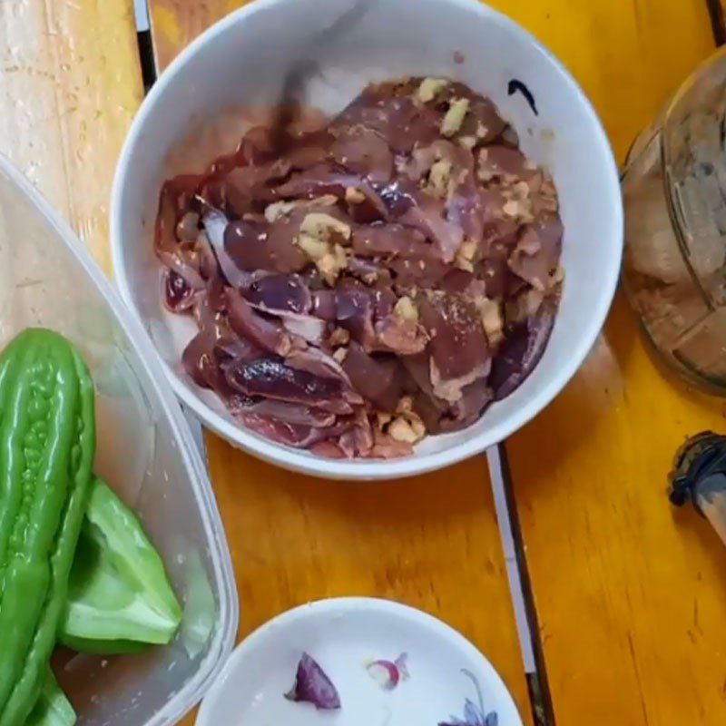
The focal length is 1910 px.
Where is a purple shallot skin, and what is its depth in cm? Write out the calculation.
Pixel: (313, 686)
Edges: (298, 663), (332, 710)
Size in the image = √((332 − 298)² + (710 − 663)²) = 58 px
Actual size ≈ 2.1 cm
Depth = focal length × actual size ÷ size in the image = 1910 × 2.1 ÷ 58 = 69.2 cm
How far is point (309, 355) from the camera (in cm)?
67.3
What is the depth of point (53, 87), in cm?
69.7
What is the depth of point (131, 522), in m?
0.637
